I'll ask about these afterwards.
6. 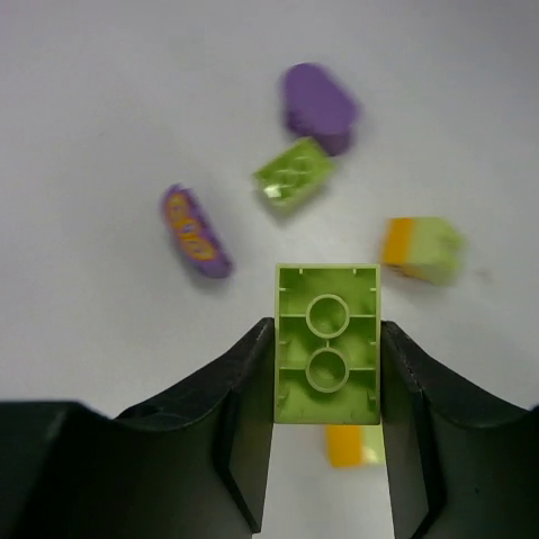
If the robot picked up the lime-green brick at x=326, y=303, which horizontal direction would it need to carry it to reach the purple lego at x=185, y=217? Left
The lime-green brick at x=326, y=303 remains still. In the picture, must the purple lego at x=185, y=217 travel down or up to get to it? Down
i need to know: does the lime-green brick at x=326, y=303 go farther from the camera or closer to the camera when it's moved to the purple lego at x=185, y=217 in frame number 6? Farther
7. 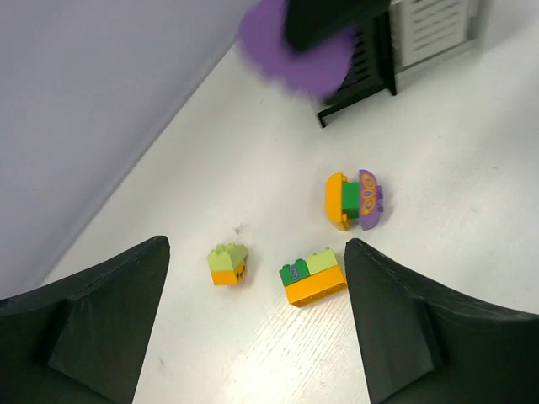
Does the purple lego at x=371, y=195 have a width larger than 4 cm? No
